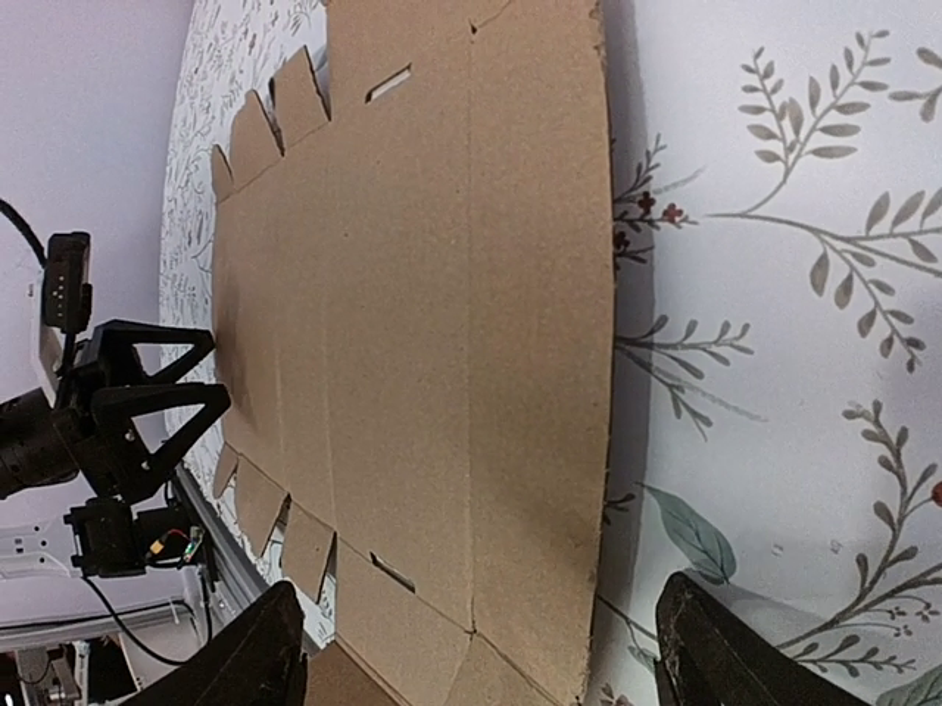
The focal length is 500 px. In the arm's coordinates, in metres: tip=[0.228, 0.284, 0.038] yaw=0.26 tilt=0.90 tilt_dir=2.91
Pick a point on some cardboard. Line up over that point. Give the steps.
Cardboard: at (414, 293)
Going straight down, the gripper lands at: (551, 571)
Gap right in the image ≈ -0.056 m
Gap up in the image ≈ 0.068 m
Image right, in the arm's axes = (cos(yaw), sin(yaw)) = (cos(0.26), sin(0.26)) = (0.966, 0.257)
Image up, in the arm's axes = (-sin(yaw), cos(yaw)) = (-0.257, 0.966)
Move = gap right · image right + gap up · image up = -0.056 · (0.966, 0.257) + 0.068 · (-0.257, 0.966) = (-0.072, 0.051) m
New position = tip + move = (0.228, 0.284) + (-0.072, 0.051) = (0.156, 0.335) m
Distance to move = √((-0.072)² + 0.051²) = 0.088 m
Lined up before the move (within 0.02 m)? 0.088 ≥ 0.02, so no
